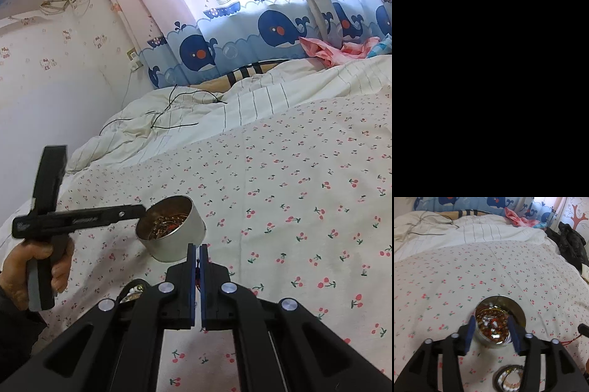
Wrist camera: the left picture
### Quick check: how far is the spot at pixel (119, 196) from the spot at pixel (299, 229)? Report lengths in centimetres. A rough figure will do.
45 centimetres

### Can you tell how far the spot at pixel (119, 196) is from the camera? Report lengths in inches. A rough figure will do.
20 inches

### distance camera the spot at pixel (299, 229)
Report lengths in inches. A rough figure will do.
7 inches

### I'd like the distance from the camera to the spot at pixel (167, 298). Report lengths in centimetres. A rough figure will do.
7 centimetres

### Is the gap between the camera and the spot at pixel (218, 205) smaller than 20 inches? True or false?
true

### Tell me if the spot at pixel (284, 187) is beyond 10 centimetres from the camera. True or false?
true

